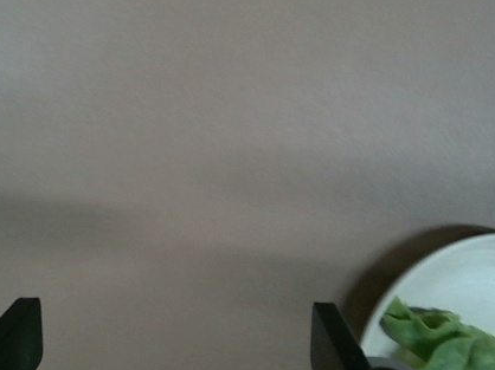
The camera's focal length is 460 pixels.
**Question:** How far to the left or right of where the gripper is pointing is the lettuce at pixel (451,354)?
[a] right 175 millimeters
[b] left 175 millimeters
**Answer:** [a]

